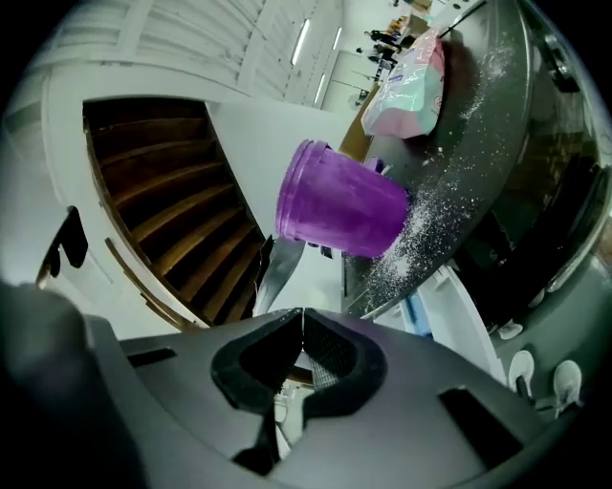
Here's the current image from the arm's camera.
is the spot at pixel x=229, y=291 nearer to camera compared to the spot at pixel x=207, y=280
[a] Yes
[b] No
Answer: b
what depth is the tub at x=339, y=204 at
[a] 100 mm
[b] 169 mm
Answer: b
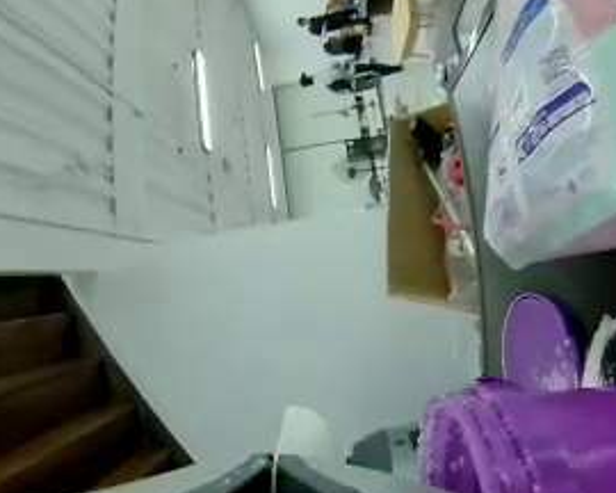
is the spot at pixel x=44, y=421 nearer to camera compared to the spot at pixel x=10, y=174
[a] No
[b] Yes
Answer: b
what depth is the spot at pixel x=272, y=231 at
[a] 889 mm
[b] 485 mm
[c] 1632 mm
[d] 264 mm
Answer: c
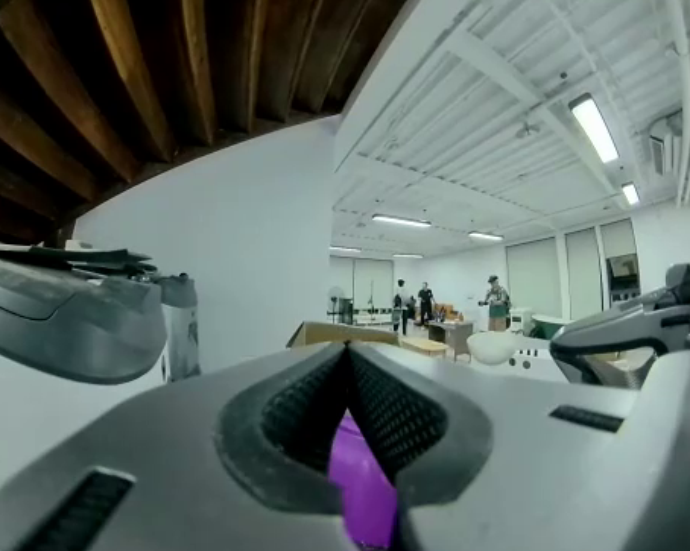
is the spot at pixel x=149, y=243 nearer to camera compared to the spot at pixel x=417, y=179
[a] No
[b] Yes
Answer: b
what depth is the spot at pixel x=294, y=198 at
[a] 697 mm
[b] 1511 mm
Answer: b
